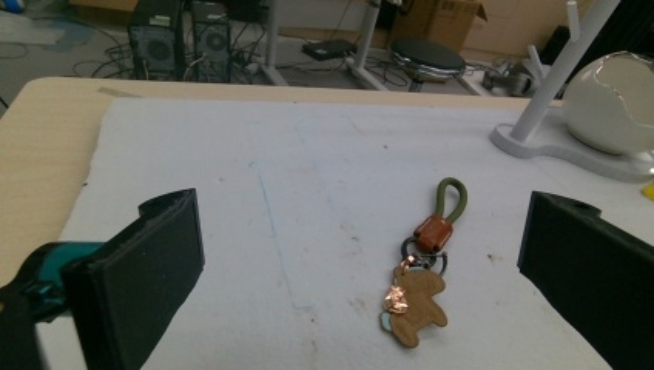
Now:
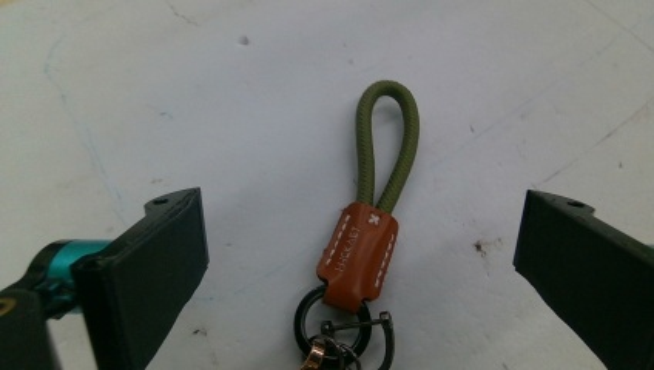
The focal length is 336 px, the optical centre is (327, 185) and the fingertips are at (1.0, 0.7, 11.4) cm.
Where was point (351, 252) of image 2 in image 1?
[432, 228]
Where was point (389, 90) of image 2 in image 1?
[454, 182]
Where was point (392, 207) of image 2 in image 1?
[450, 224]
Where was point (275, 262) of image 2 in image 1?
[392, 227]
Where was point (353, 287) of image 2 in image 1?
[432, 239]
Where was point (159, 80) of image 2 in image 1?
[345, 148]
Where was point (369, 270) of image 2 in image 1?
[439, 237]
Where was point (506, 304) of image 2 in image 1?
[502, 281]
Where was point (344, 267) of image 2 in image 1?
[428, 232]
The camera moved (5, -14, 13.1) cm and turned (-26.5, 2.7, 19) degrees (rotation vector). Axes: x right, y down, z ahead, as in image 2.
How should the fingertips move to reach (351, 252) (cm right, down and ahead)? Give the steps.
Match in image 1: (432, 228)
Lens distortion: small
Without the rotation = (432, 228) rotated by (26.5, -2.7, -19) degrees = (404, 34)
Disparity in y = 34 − 252 = -218 px
Pixels from centre = 34 − 185 = -151 px
Depth = (focal length × move down − pixels from centre × move ahead) ÷ disparity = (336 × (-14) − (-151) × 13.1) ÷ (-218) = (-4704 − (-1978.1)) ÷ (-218) = -2725.9 ÷ (-218) = 12.5 cm
Right of the camera = (x − centre x) × depth ÷ focal length = (351 − 327) × 12.5 ÷ 336 = 0.9 cm
Down from the camera = (y − centre y) × depth ÷ focal length = (252 − 185) × 12.5 ÷ 336 = 2.5 cm
Offset = (right, down, depth) − fingertips = (0.9, 2.5, 12.5) − (1.0, 0.7, 11.4) = (-0.1, 1.8, 1.1) cm
Between the fingers? no
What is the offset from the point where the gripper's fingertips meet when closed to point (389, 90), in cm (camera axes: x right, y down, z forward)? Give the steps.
Match in image 1: (454, 182)
Lens distortion: small
Without the rotation = (454, 182) rotated by (26.5, -2.7, -19) degrees = (417, -29)
Disparity in y = -29 − 90 = -119 px
Pixels from centre = -29 − 185 = -214 px
Depth = (focal length × move down − pixels from centre × move ahead) ÷ disparity = (336 × (-14) − (-214) × 13.1) ÷ (-119) = (-4704 − (-2803.4)) ÷ (-119) = -1900.6 ÷ (-119) = 16.0 cm
Right of the camera = (x − centre x) × depth ÷ focal length = (389 − 327) × 16.0 ÷ 336 = 3.0 cm
Down from the camera = (y − centre y) × depth ÷ focal length = (90 − 185) × 16.0 ÷ 336 = -4.5 cm
Offset = (right, down, depth) − fingertips = (3.0, -4.5, 16.0) − (1.0, 0.7, 11.4) = (2.0, -5.2, 4.6) cm
Between the fingers? no
